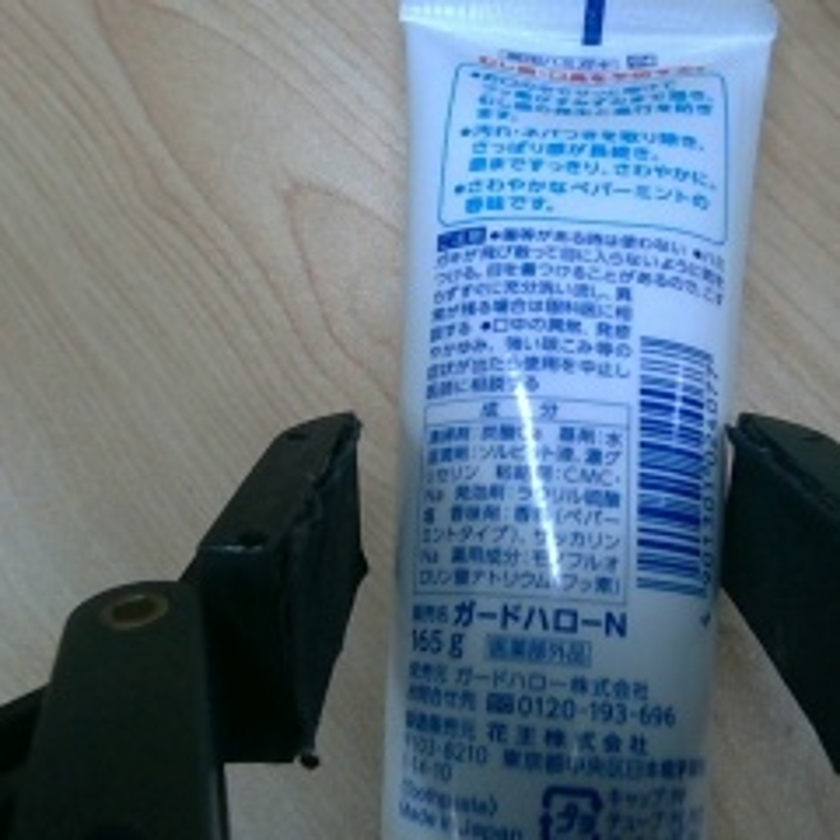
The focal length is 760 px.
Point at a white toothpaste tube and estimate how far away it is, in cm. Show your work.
Location: (561, 264)
Opposite edges: (405, 416), (727, 423)
Size in pixels = √((727 - 405)² + (423 - 416)²) = 322 px
Physical size ≈ 4.0 cm
Distance from the camera = focal length × physical size / size in pixels = 760 × 4.0 / 322 = 9.4 cm
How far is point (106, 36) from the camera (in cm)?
13.8
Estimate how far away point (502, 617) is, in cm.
8.8
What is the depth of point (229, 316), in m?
0.13
